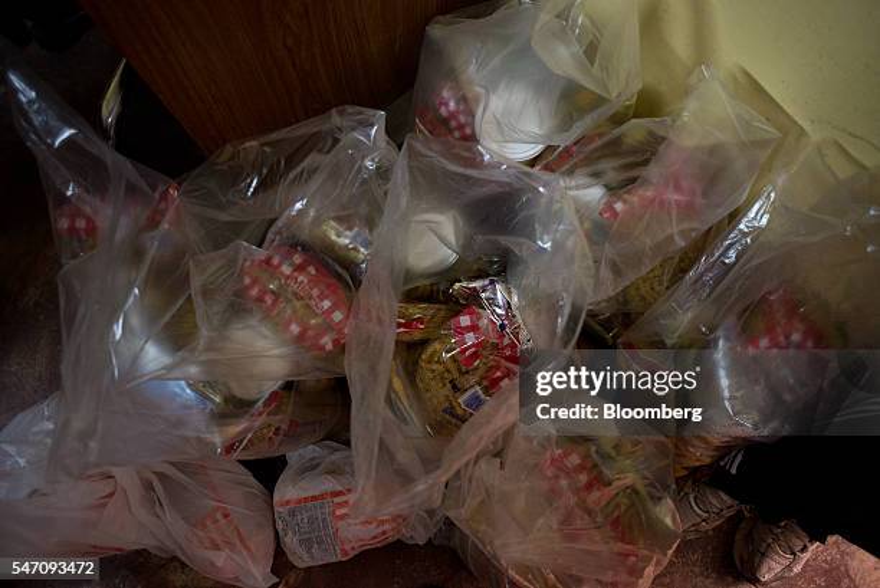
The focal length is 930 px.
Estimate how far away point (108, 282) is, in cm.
84.3
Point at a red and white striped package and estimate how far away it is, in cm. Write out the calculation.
Pixel: (325, 509)
Opposite edges: (288, 455), (355, 554)
Span in pixels = √((355 − 288)² + (554 − 455)²) = 120 px
Physical span ≈ 12.8 cm
Distance = focal length × physical span ÷ span in pixels = 930 × 12.8 ÷ 120 = 99.2 cm
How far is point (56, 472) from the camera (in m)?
0.839
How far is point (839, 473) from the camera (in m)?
0.815
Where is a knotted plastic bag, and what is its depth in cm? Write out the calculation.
Pixel: (455, 317)
Opposite edges: (388, 512), (503, 164)
Span in pixels = √((503 − 388)² + (512 − 164)²) = 367 px
Physical span ≈ 34.8 cm
Distance = focal length × physical span ÷ span in pixels = 930 × 34.8 ÷ 367 = 88.2 cm
